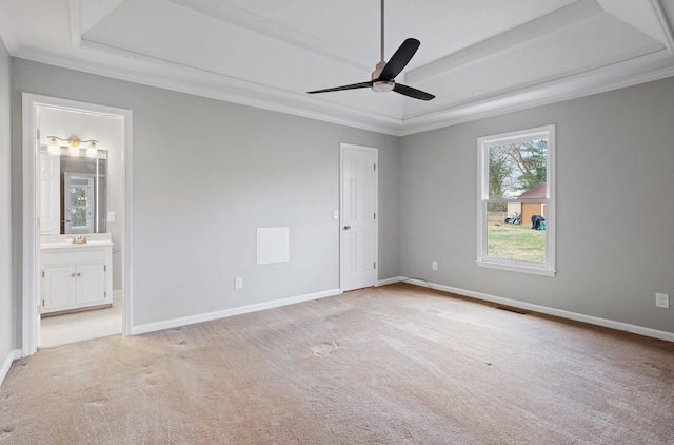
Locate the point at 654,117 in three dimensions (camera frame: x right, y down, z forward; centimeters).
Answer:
(311, -103, 341)

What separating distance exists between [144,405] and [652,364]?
387 cm

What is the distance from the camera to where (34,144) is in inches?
119

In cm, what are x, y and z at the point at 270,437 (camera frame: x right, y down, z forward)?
(-38, 122, 197)

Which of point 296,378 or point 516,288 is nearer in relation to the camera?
point 296,378

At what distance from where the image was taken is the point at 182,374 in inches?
106

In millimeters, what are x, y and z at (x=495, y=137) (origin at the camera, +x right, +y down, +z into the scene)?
(2120, -1134, 4656)

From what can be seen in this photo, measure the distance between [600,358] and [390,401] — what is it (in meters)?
2.00

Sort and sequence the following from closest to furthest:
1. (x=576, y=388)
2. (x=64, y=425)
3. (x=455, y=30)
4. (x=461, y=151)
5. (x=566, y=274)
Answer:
(x=64, y=425)
(x=576, y=388)
(x=455, y=30)
(x=566, y=274)
(x=461, y=151)

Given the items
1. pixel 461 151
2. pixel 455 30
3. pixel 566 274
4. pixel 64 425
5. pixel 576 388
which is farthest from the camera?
pixel 461 151

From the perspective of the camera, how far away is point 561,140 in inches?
159

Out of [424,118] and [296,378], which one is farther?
[424,118]

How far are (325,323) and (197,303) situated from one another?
145 cm

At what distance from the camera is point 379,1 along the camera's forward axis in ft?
9.59

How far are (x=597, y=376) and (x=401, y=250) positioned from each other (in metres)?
3.52

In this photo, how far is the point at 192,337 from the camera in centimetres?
343

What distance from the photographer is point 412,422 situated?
83.0 inches

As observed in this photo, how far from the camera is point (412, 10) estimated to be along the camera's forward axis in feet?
9.98

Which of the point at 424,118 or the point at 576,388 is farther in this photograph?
the point at 424,118

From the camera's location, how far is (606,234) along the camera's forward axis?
375 cm

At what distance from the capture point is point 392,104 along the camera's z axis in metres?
5.00

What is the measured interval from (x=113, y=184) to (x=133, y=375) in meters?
3.25

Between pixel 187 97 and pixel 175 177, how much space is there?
882 mm
